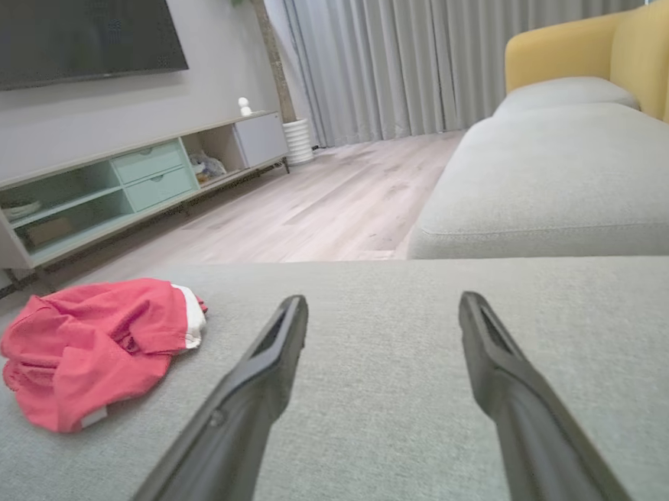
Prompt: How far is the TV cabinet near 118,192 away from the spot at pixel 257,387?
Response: 2.35 m.

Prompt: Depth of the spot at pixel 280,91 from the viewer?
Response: 3.43 m.

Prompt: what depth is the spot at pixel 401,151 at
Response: 3.08 m.

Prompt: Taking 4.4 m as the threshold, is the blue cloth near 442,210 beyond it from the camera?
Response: I don't see a blue cloth.

